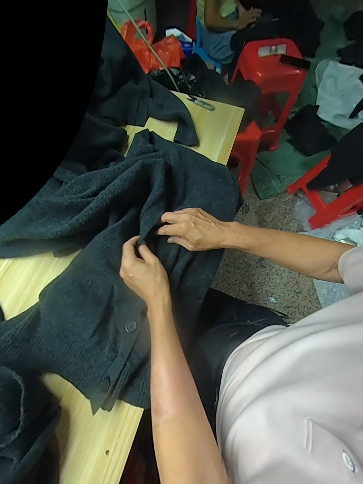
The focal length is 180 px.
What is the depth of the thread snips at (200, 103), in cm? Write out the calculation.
Opposite edges: (187, 95), (214, 110)
Actual size ~ 10.3 cm
Size in the image = sqrt((214 - 187)**2 + (110 - 95)**2) = 31 px
Distance from the camera = focal length * actual size / size in the image = 180 * 10.3 / 31 = 59.8 cm
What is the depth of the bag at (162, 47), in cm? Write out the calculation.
Opposite edges: (138, 20), (169, 68)
Actual size ~ 24.3 cm
Size in the image = sqrt((169 - 138)**2 + (68 - 20)**2) = 57 px
Distance from the camera = focal length * actual size / size in the image = 180 * 24.3 / 57 = 76.7 cm
